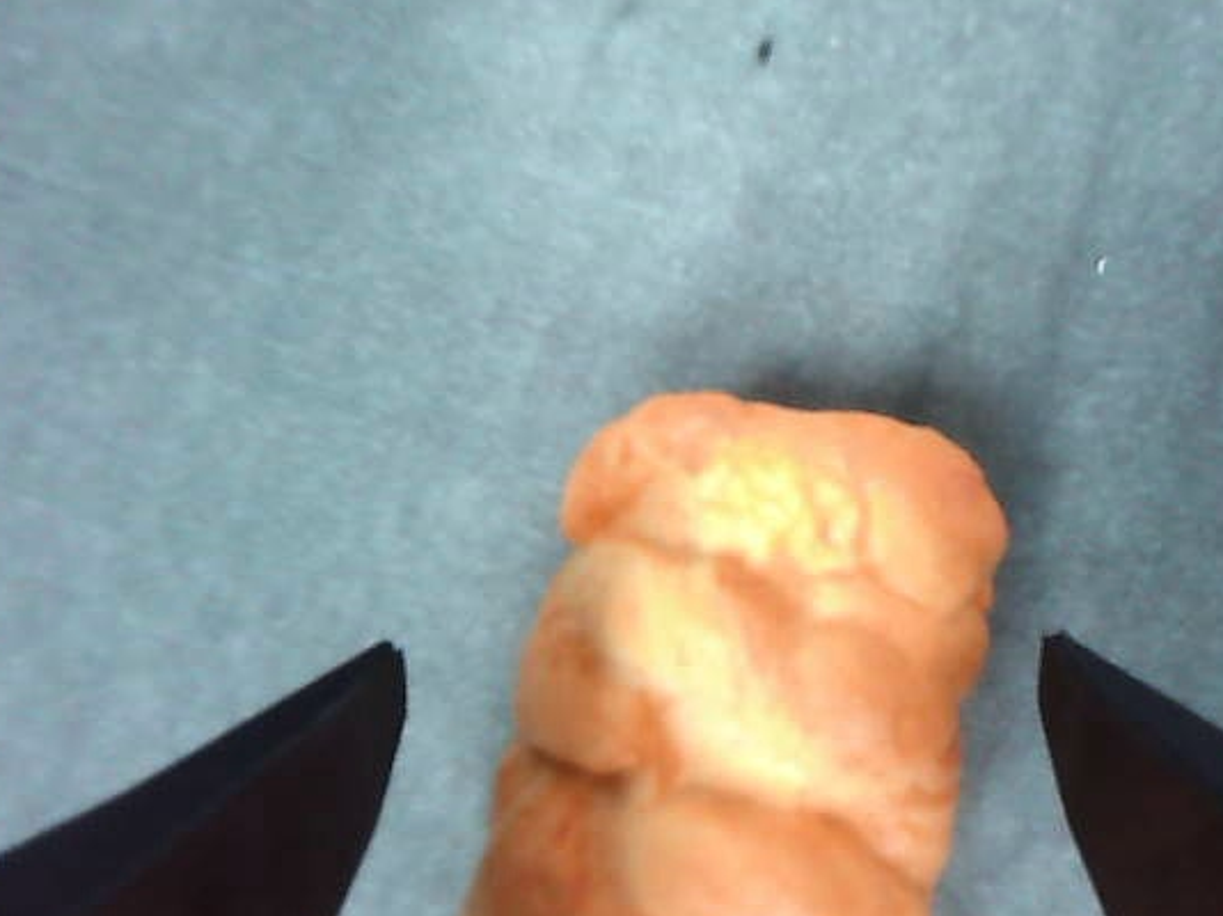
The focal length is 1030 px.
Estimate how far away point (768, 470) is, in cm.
12.5
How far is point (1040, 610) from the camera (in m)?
0.15
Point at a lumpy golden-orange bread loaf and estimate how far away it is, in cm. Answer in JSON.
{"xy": [752, 690], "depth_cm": 11.3}
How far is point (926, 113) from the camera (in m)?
0.17
